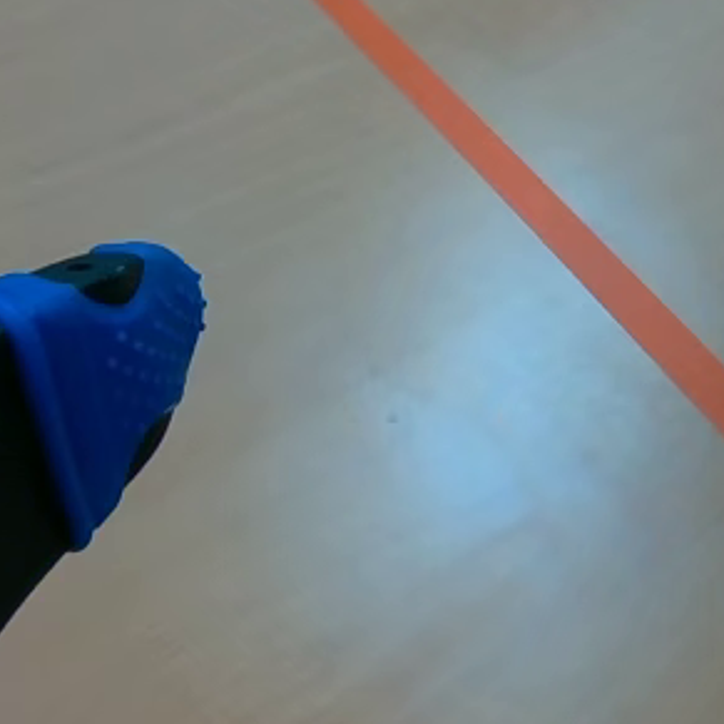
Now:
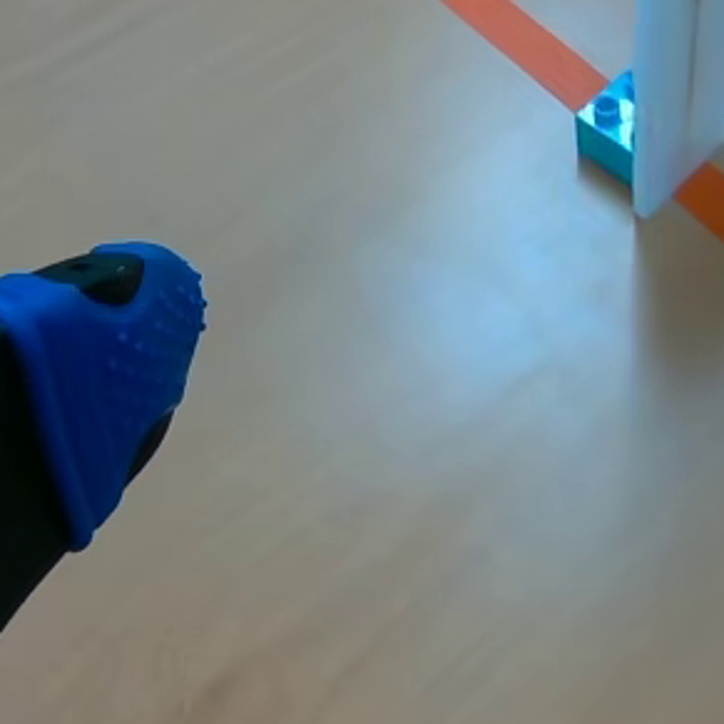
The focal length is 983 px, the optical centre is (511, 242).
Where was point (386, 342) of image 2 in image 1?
[379, 478]
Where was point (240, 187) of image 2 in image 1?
[257, 311]
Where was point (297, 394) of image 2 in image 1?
[286, 519]
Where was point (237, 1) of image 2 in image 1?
[279, 138]
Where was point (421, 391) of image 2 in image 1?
[407, 531]
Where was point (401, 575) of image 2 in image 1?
[365, 715]
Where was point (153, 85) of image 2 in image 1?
[188, 205]
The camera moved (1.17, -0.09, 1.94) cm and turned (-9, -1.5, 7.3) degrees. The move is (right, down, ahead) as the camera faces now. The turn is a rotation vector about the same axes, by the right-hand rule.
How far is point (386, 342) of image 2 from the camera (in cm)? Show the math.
In image 1: (379, 478)
Lens distortion: small
Corrected for the turn = (379, 478) rotated by (9, 1.5, -7.3) degrees = (429, 332)
Disparity in x = 429 − 386 = 43 px
Pixels from centre = 429 − 511 = -82 px
Depth = (focal length × move right − pixels from centre × move ahead) / disparity = (983 × 1.17 − (-82) × 1.94) / 43 = (1150.11 − (-159.08)) / 43 = 1309.19 / 43 = 30.4 cm
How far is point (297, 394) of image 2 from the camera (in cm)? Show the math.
In image 1: (286, 519)
Lens distortion: small
Corrected for the turn = (286, 519) rotated by (9, 1.5, -7.3) degrees = (346, 381)
Disparity in x = 346 − 297 = 49 px
Pixels from centre = 346 − 511 = -165 px
Depth = (focal length × move right − pixels from centre × move ahead) / disparity = (983 × 1.17 − (-165) × 1.94) / 49 = (1150.11 − (-320.1)) / 49 = 1470.21 / 49 = 30.0 cm
